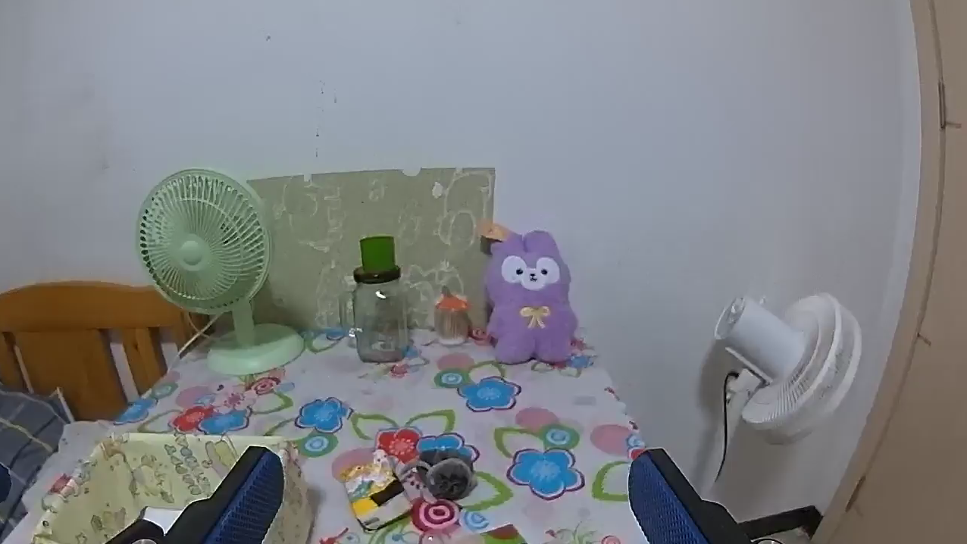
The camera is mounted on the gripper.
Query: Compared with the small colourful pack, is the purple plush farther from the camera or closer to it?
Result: Farther
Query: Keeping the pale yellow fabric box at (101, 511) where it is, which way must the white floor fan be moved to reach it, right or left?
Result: Left
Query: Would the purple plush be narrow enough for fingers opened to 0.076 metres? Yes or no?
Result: No
